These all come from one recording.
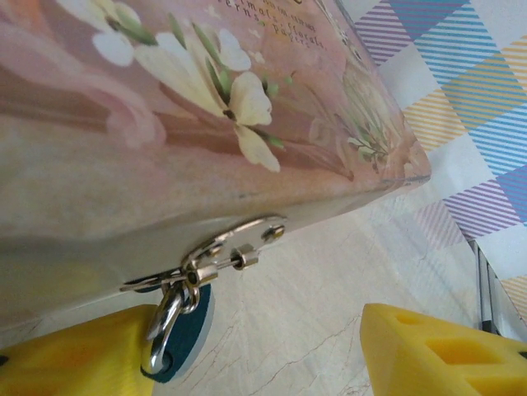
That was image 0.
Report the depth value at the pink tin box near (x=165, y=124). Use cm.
5.3
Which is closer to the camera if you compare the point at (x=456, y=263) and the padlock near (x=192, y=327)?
padlock near (x=192, y=327)
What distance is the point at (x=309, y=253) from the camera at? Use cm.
19.9
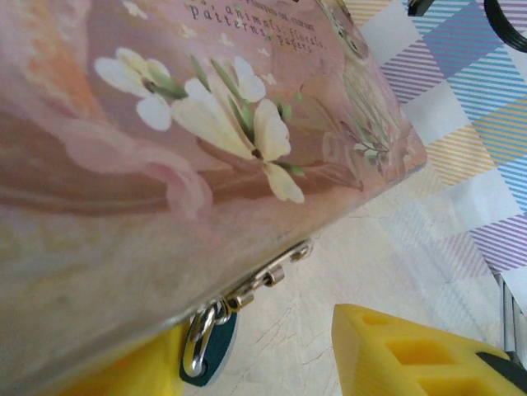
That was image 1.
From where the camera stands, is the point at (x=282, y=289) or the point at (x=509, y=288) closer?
point at (x=282, y=289)
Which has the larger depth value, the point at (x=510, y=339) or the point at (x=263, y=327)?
point at (x=510, y=339)
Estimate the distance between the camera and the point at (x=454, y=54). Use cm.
55.1
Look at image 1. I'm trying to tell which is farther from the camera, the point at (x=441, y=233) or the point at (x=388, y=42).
point at (x=388, y=42)
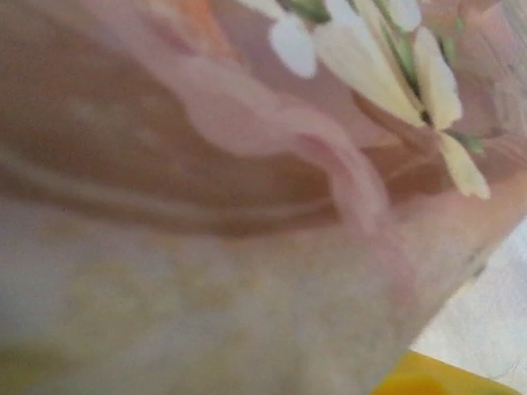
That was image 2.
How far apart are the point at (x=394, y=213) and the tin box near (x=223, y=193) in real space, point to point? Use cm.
2.7
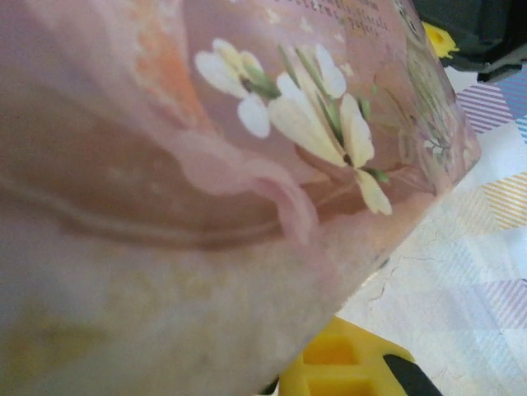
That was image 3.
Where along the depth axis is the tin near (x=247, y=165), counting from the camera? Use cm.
5.5
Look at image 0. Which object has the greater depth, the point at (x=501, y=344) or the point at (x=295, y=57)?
point at (x=295, y=57)
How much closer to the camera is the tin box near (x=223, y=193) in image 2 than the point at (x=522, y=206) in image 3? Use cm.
50.0
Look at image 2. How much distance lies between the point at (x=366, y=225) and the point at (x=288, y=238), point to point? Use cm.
1.3
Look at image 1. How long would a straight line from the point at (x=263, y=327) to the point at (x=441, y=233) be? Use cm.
35.6
